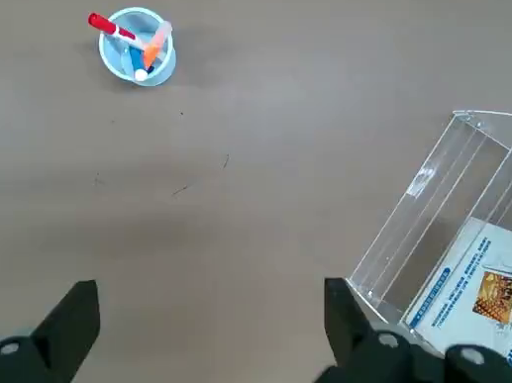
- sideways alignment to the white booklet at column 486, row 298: Right 29.9 centimetres
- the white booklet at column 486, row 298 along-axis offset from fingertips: 27.1 centimetres
